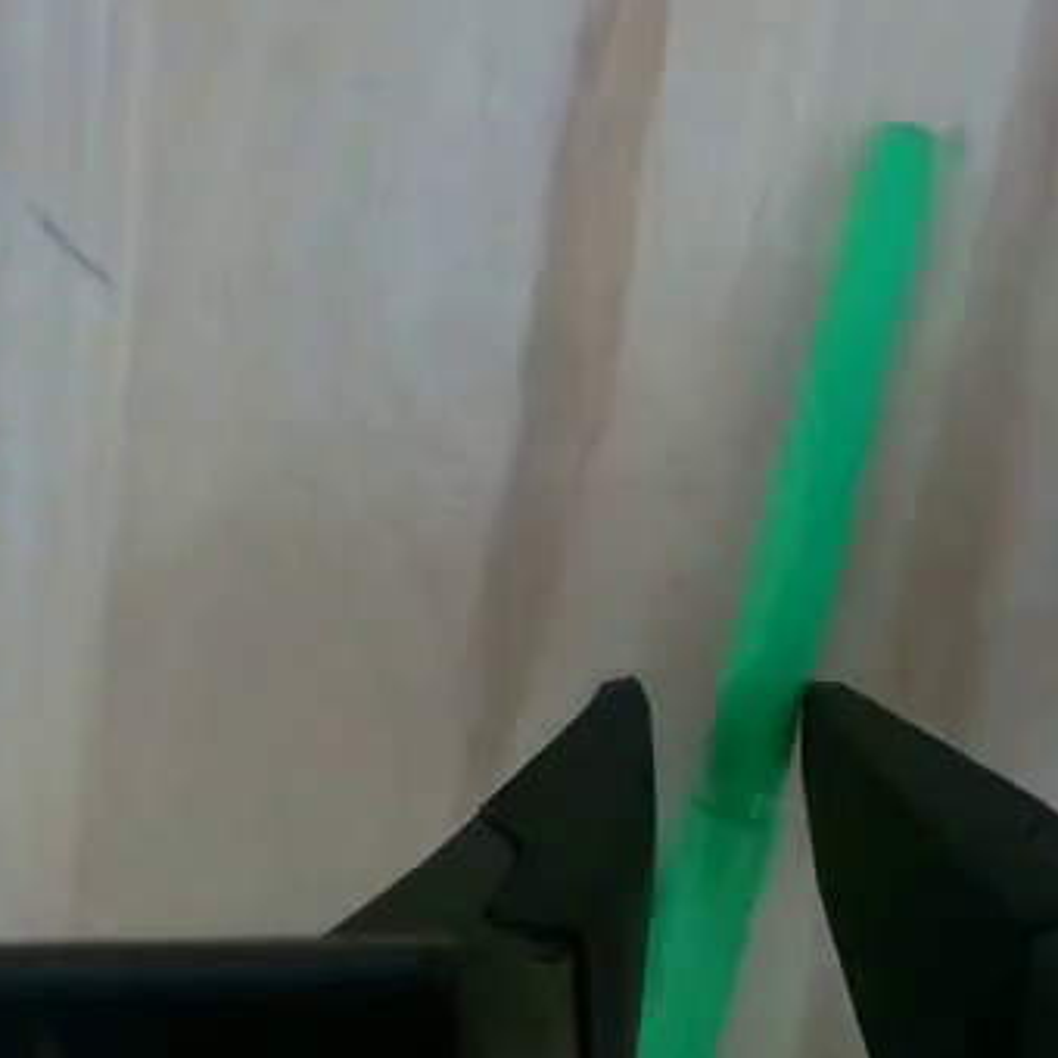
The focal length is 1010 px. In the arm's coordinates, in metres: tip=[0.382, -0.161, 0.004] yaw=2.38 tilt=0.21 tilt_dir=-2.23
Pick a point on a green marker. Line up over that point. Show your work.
Green marker: at (804, 533)
Where the gripper would land: (715, 704)
Error right in the image ≈ 0.010 m
Error up in the image ≈ 0.020 m
Image right, in the arm's axes = (cos(yaw), sin(yaw)) = (cos(2.38), sin(2.38)) = (-0.724, 0.690)
Image up, in the arm's axes = (-sin(yaw), cos(yaw)) = (-0.690, -0.724)
Move = error right × image right + error up × image up = 0.010 × (-0.724, 0.690) + 0.020 × (-0.690, -0.724) = (-0.021, -0.008) m
New position = tip + move = (0.382, -0.161) + (-0.021, -0.008) = (0.361, -0.169) m
Length of the move = √((-0.021)² + (-0.008)²) = 0.022 m
Lined up already (within 0.02 m)? 0.022 ≥ 0.02, so no
